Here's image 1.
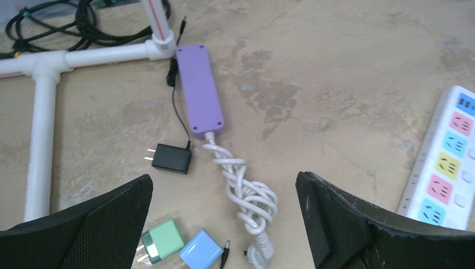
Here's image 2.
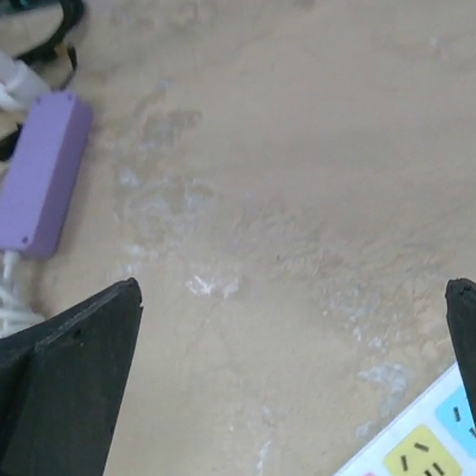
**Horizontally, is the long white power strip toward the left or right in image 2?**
right

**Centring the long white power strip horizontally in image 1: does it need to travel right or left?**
left

